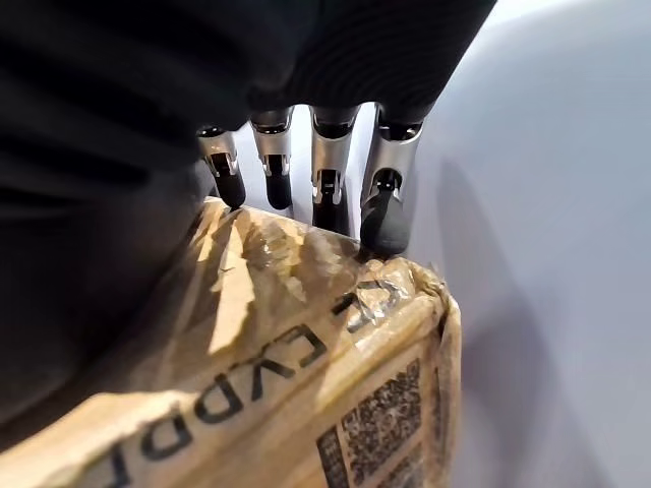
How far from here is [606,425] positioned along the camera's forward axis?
0.112 metres

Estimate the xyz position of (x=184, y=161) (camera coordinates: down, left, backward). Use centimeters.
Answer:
(-2.1, 2.6, -6.7)

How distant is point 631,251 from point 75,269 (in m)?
0.185

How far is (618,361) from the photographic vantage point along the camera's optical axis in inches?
4.53

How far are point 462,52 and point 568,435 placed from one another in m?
0.132

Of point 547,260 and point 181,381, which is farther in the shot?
point 547,260

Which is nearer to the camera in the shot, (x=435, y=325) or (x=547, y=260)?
(x=435, y=325)

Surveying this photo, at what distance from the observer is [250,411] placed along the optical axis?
73mm

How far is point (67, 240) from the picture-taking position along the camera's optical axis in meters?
0.069

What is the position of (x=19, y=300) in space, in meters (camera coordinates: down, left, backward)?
(0.009, 0.061, -0.067)

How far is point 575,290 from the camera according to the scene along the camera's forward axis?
126 millimetres

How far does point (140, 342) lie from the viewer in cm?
9.4

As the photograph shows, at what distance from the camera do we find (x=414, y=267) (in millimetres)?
103

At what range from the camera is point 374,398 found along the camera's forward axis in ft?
0.263

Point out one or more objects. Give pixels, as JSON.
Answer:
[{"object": "cardboard carton", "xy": [304, 356]}]

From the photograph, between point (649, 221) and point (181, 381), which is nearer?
point (181, 381)

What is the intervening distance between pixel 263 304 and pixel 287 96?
0.183ft

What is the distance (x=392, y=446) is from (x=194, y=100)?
0.093m
